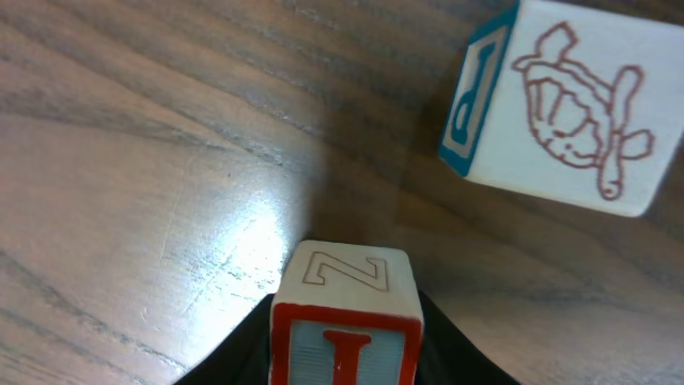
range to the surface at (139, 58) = 8.9 cm
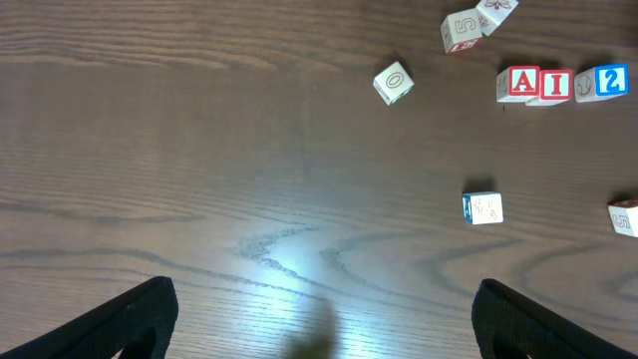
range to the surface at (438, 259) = 36.7 cm
